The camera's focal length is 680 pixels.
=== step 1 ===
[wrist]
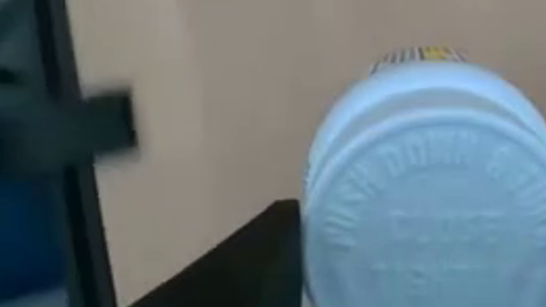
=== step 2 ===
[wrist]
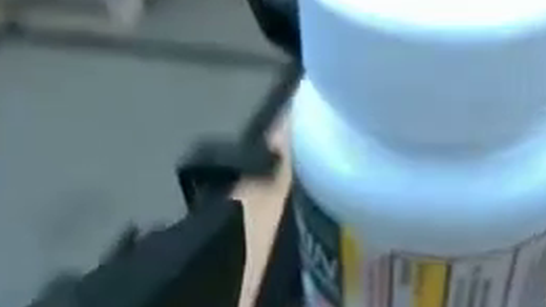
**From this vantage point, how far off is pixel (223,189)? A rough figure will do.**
42 cm

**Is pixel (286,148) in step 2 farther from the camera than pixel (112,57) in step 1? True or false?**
True

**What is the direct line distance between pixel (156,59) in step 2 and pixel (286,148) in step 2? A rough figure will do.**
183 cm

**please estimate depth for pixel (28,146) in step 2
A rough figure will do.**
192 cm

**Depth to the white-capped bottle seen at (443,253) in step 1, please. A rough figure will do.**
10 cm

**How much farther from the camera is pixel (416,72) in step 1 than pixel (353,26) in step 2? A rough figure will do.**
2 cm

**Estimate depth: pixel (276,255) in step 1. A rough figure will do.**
9 cm

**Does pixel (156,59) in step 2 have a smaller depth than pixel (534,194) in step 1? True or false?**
False

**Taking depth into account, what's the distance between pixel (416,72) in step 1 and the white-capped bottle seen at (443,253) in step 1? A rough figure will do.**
3 cm

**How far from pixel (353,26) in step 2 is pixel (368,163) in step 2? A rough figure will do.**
2 cm

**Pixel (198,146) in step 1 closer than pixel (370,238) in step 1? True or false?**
False

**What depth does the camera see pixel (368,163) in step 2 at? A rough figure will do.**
10 cm

